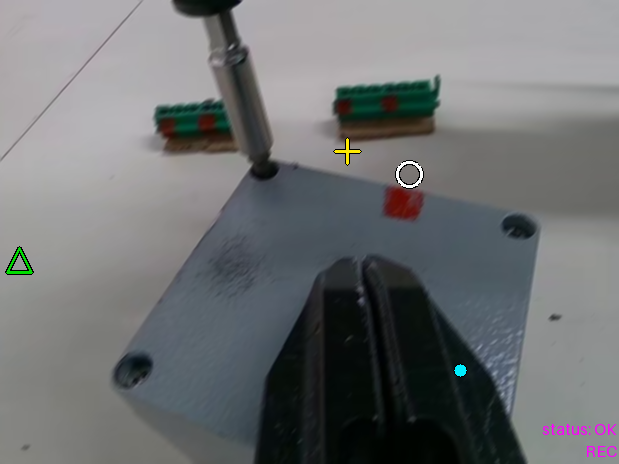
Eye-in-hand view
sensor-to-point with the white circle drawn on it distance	21 cm
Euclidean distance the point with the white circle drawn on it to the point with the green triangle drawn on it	17 cm
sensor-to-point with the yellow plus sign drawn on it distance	22 cm
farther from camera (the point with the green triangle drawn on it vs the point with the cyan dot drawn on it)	The point with the green triangle drawn on it
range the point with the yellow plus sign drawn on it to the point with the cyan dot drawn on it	16 cm
